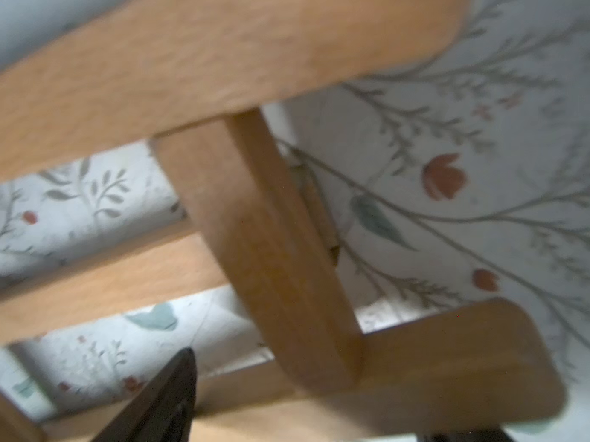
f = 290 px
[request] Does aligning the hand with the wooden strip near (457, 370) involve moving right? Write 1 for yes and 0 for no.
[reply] 1
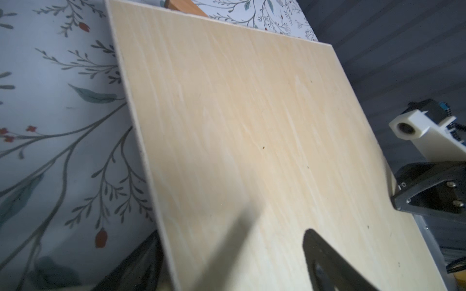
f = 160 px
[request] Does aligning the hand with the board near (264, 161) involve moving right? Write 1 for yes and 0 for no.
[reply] 1
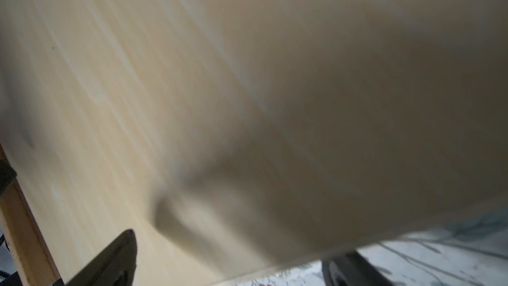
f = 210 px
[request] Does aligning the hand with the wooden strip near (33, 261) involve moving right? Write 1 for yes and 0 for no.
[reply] 0
